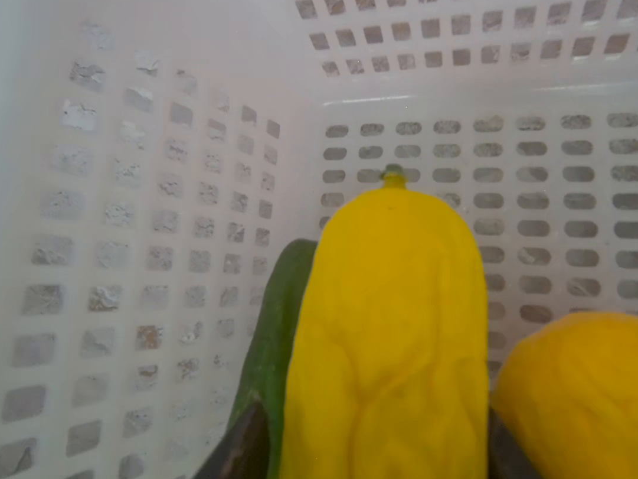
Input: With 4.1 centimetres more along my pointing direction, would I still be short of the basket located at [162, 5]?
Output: Yes
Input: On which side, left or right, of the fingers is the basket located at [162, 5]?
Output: Left
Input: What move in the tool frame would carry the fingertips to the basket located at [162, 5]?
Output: Left by 5.4 centimetres / up by 8.2 centimetres / forward by 6.0 centimetres
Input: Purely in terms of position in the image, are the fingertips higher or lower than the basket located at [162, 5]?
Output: Lower
